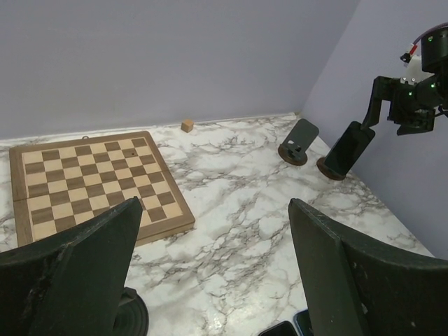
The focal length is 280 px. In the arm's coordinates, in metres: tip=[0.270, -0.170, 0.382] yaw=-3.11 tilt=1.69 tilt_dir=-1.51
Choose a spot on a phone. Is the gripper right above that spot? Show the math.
Phone: at (302, 321)
Spot straight below the gripper: below the image
Gap right in the image ≈ 0.242 m
Gap up in the image ≈ 0.074 m
Image right, in the arm's axes = (cos(yaw), sin(yaw)) = (cos(-3.11), sin(-3.11)) = (-1.000, -0.032)
Image up, in the arm's axes = (-sin(yaw), cos(yaw)) = (0.032, -1.000)
Move = gap right × image right + gap up × image up = 0.242 × (-1.000, -0.032) + 0.074 × (0.032, -1.000) = (-0.240, -0.082) m
Target = tip + move = (0.270, -0.170) + (-0.240, -0.082) = (0.030, -0.252) m
Length of the move = √((-0.240)² + (-0.082)²) = 0.254 m
Lined up (within 0.02 m)? 0.254 ≥ 0.02, so no
